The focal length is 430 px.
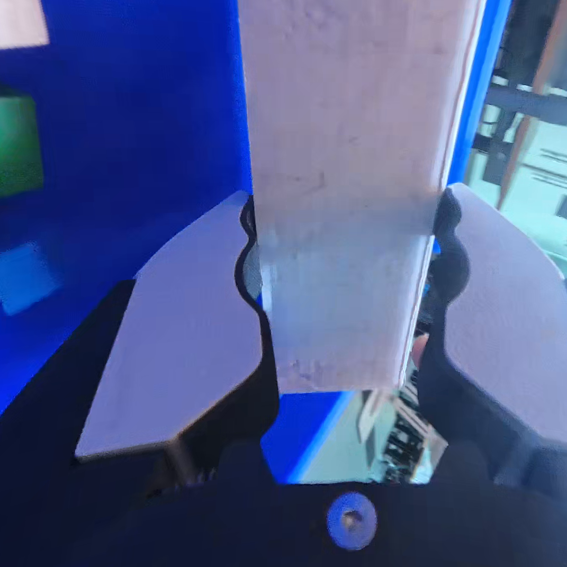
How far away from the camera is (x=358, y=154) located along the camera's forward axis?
103mm

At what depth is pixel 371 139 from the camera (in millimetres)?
100

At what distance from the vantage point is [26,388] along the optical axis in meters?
0.08

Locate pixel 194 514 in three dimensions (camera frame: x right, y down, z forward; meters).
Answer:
(-0.009, 0.026, 0.057)

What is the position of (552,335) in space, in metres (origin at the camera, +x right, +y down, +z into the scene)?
(0.050, 0.009, 0.073)

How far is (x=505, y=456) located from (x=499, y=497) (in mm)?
15

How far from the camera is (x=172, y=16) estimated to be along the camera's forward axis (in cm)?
15.5

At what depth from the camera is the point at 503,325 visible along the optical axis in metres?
0.08

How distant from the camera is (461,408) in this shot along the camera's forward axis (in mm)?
69

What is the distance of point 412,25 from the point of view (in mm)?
81

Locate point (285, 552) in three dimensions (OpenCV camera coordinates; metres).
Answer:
(0.001, 0.029, 0.052)

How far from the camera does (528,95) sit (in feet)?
1.38

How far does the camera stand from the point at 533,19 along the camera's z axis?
1.30m
